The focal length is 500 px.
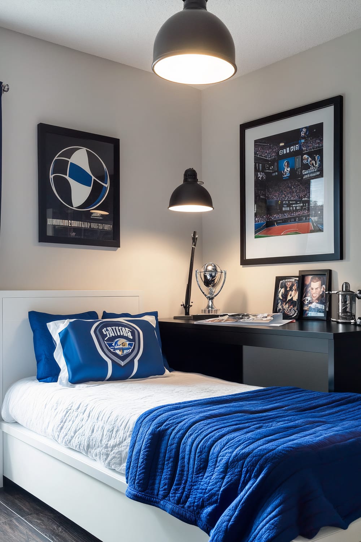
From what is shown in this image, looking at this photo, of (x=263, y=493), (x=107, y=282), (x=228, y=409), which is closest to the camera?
(x=263, y=493)

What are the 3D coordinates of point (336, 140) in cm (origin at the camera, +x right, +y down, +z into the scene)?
(92, -77, 295)

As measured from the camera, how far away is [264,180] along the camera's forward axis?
3.38 meters

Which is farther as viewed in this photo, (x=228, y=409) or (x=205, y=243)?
(x=205, y=243)

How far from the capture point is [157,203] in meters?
3.58

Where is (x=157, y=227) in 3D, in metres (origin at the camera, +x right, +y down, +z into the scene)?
(-0.17, -0.31, 3.58)

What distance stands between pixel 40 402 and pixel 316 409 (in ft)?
4.15

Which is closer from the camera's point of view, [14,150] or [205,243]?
[14,150]

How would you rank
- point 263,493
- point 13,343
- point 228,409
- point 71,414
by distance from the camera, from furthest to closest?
1. point 13,343
2. point 71,414
3. point 228,409
4. point 263,493

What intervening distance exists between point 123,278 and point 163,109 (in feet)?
4.21

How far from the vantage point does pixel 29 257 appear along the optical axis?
9.59ft

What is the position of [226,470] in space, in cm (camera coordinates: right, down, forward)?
(12, 53, 133)

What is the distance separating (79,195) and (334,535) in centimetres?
241

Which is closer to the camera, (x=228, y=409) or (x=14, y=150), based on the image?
(x=228, y=409)

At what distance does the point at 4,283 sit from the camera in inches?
111

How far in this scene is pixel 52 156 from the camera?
9.89ft

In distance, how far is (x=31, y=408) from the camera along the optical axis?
238 cm

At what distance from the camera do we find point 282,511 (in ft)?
3.89

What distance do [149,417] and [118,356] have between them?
0.85 meters

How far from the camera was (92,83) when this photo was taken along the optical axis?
10.7 feet

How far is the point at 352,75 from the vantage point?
2.89 m

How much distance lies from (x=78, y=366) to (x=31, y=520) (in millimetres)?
699

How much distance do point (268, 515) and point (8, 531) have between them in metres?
1.41
